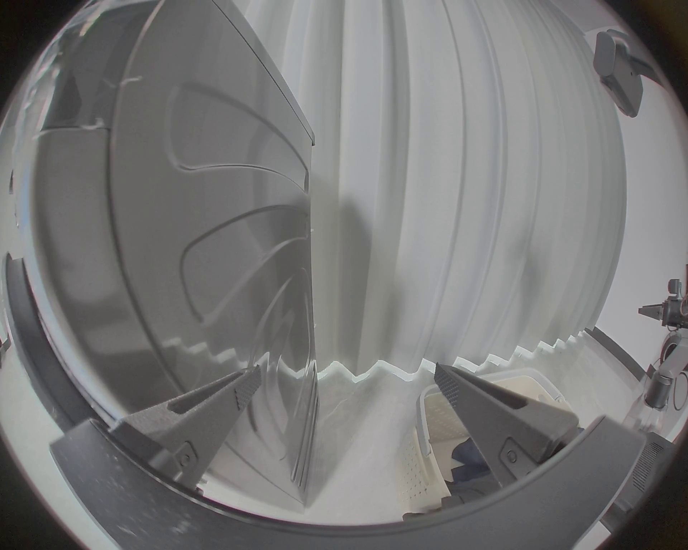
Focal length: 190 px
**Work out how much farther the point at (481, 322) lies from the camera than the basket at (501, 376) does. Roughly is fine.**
36cm

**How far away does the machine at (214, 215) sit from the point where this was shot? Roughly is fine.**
9cm

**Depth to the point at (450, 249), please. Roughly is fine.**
53cm

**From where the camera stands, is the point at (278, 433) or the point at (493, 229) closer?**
The point at (278, 433)

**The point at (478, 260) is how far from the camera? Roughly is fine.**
56cm

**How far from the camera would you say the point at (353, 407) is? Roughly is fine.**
61cm

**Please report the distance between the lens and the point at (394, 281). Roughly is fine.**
66cm

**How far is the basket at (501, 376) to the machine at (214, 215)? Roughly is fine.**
59cm

